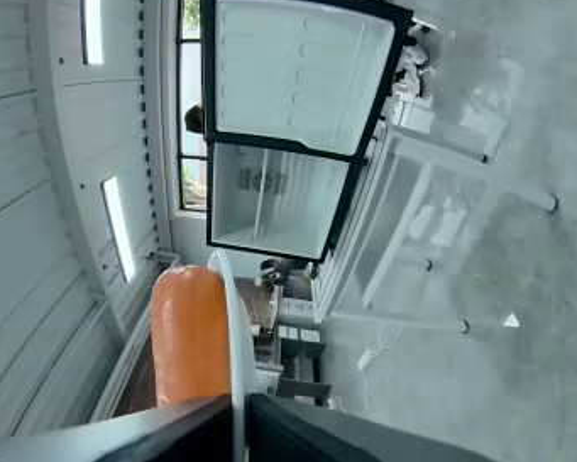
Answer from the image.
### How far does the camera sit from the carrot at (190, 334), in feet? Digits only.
0.4

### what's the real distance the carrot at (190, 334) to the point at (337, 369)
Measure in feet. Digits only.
9.5

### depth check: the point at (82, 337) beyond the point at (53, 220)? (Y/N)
Y

